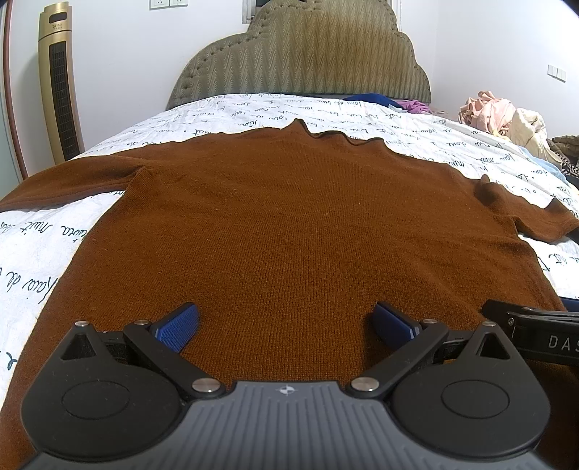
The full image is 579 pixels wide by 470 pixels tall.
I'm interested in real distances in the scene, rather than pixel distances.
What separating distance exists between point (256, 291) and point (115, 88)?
116.1cm

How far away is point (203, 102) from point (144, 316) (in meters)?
0.663

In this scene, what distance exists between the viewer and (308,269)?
17.4cm

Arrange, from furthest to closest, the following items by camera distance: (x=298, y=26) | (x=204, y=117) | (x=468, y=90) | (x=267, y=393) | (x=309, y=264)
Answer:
1. (x=468, y=90)
2. (x=298, y=26)
3. (x=204, y=117)
4. (x=309, y=264)
5. (x=267, y=393)

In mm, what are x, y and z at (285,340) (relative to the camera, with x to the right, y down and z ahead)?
(0, 50, 133)

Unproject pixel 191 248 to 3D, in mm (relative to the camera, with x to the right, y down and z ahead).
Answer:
(-65, 4, 183)

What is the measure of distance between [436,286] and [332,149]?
25.9cm

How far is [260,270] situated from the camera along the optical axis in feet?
0.563

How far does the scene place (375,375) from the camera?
64 millimetres

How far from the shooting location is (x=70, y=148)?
68.1cm

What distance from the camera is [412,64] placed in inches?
65.44

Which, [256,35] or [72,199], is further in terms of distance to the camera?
[256,35]

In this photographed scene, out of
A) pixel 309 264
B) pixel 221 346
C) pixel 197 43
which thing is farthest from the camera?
pixel 197 43

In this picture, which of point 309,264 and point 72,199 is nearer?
point 309,264

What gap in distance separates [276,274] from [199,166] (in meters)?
0.180

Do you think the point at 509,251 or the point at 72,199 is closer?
the point at 509,251

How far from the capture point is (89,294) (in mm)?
135

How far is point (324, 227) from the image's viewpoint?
21.1cm

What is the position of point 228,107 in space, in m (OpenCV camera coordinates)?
(-0.123, -0.289, 0.529)

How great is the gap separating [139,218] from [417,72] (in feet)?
7.859

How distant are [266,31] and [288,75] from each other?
270mm

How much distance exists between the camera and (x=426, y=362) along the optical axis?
7.4 centimetres

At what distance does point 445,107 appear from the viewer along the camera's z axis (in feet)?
6.220
